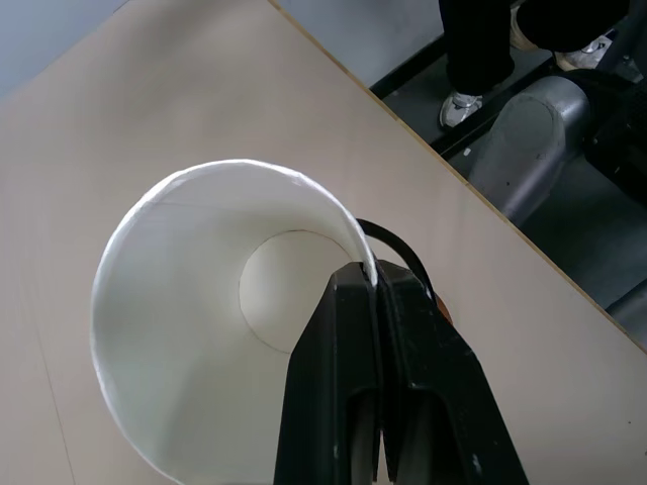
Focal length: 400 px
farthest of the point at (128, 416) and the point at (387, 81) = The point at (387, 81)
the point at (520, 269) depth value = 27 cm
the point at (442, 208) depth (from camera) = 30 cm
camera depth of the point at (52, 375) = 36 cm
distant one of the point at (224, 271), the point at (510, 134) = The point at (510, 134)
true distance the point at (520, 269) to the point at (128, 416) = 26 cm
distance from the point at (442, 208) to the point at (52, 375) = 38 cm
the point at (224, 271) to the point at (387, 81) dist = 106 cm
